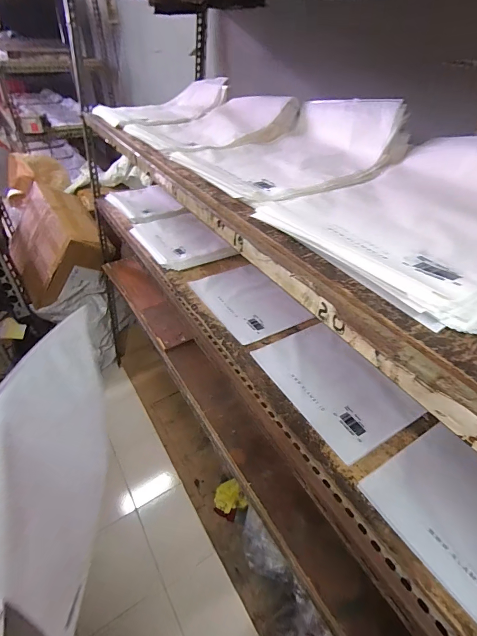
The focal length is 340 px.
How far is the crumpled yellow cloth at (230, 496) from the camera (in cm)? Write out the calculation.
Opposite edges: (230, 479), (242, 509)
True span: about 14.1 cm
Span in pixels = sqrt((242 - 230)^2 + (509 - 479)^2) = 32 px
Depth = focal length * true span / span in pixels = 340 * 14.1 / 32 = 149.8 cm
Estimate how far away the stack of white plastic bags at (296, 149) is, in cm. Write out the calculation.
Opposite edges: (169, 158), (406, 109)
True span: about 48.5 cm
Span in pixels = sqrt((406 - 169)^2 + (158 - 109)^2) = 242 px
Depth = focal length * true span / span in pixels = 340 * 48.5 / 242 = 68.1 cm
